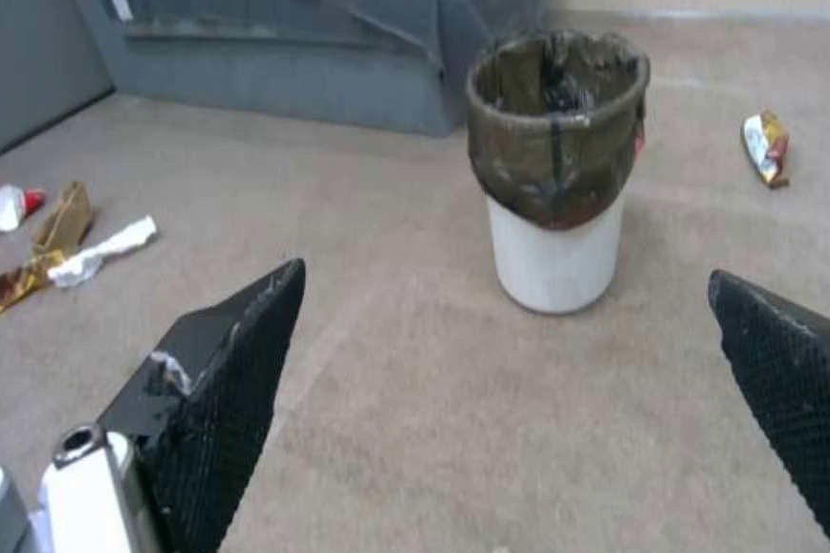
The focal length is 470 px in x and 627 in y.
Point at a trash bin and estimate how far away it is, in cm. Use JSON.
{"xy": [554, 98], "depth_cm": 76.4}
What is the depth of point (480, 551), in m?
0.512
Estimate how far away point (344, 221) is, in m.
0.968
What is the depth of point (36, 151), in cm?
146.7
